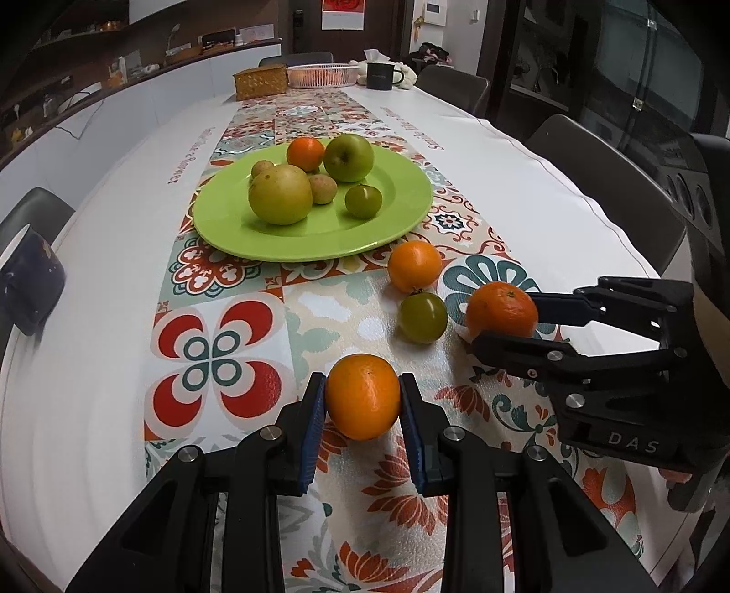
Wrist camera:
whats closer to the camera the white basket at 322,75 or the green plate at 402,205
The green plate.
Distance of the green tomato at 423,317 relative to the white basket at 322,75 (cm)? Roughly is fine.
90 centimeters.
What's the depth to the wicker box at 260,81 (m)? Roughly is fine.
0.59 meters.
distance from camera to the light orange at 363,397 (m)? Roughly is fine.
0.10 meters.
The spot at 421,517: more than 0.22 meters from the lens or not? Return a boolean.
False
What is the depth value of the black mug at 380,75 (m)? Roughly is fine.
0.65 meters.
